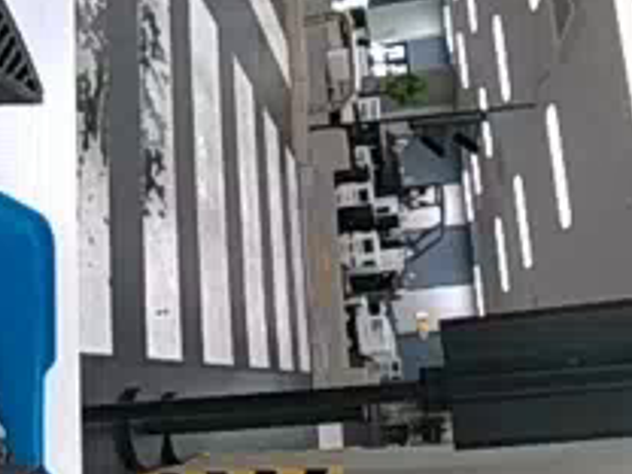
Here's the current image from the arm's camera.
Depth reading at the tray seen at 25,244? (in cm)
51
Give me the difference in range between the spot at 587,4 and the spot at 536,387, the first being farther. (in cm)
392
From the camera, how far is the spot at 202,80? (in cm)
390
What distance separates the spot at 86,396 from the camera? (in cm)
218
Tell me how far it is between the spot at 126,429 and the tray seen at 25,244. (in cm)
210
